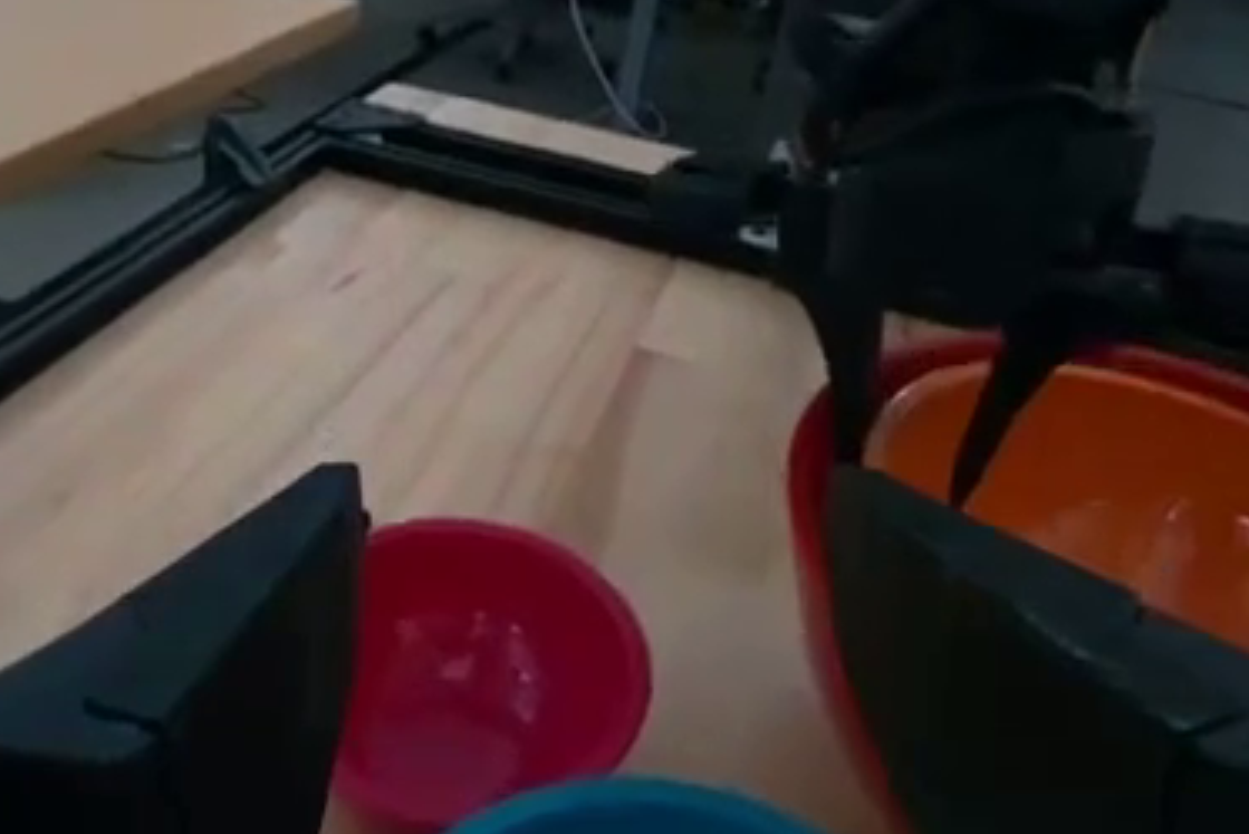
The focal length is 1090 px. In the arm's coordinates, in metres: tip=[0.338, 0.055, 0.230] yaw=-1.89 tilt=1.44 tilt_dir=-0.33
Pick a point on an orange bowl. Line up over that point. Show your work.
Orange bowl: at (1150, 480)
Where the gripper would land: below the image
Offset right in the image ≈ 0.229 m
Offset up in the image ≈ 0.228 m
Image right, in the arm's axes = (cos(yaw), sin(yaw)) = (cos(-1.89), sin(-1.89)) = (-0.314, -0.949)
Image up, in the arm's axes = (-sin(yaw), cos(yaw)) = (0.949, -0.314)
Move = offset right · image right + offset up · image up = 0.229 · (-0.314, -0.949) + 0.228 · (0.949, -0.314) = (0.144, -0.289) m
Goal = tip + move = (0.338, 0.055) + (0.144, -0.289) = (0.482, -0.234) m
Distance to move = √(0.144² + (-0.289)²) = 0.323 m
Already lined up (within 0.02 m)? 0.323 ≥ 0.02, so no
